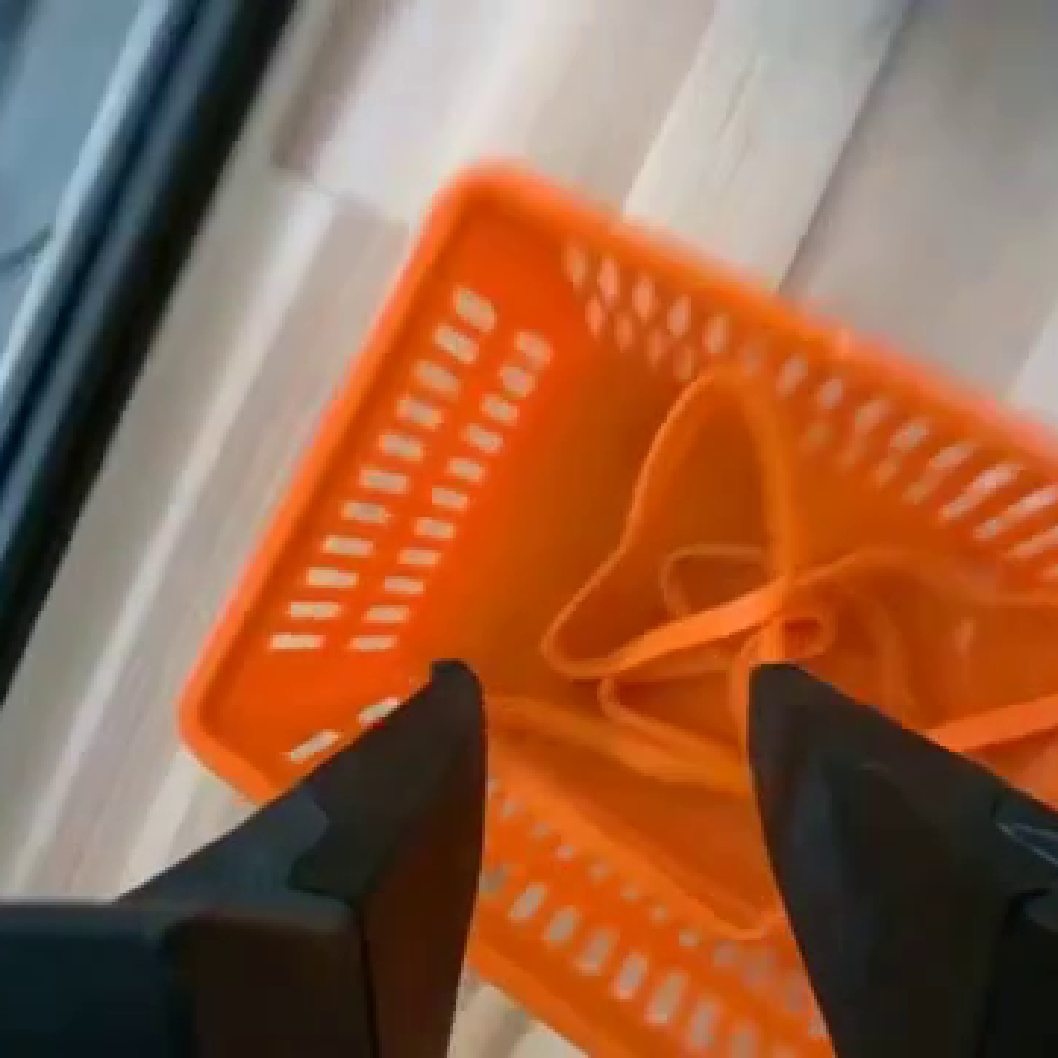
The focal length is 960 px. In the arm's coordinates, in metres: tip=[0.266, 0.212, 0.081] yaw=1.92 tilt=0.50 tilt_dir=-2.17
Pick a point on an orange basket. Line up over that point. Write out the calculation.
Orange basket: pixel (762, 559)
Where the gripper would land: (717, 654)
Offset right in the picture ≈ 0.009 m
Offset up in the picture ≈ 0.019 m
Picture right, in the arm's axes = (cos(yaw), sin(yaw)) = (cos(1.92), sin(1.92)) = (-0.342, 0.940)
Picture up, in the arm's axes = (-sin(yaw), cos(yaw)) = (-0.940, -0.342)
Move = offset right · picture right + offset up · picture up = 0.009 · (-0.342, 0.940) + 0.019 · (-0.940, -0.342) = (-0.021, 0.002) m
Goal = tip + move = (0.266, 0.212) + (-0.021, 0.002) = (0.245, 0.214) m
Length of the move = √((-0.021)² + 0.002²) = 0.021 m
Lined up to begin with (within 0.02 m)? 0.021 ≥ 0.02, so no
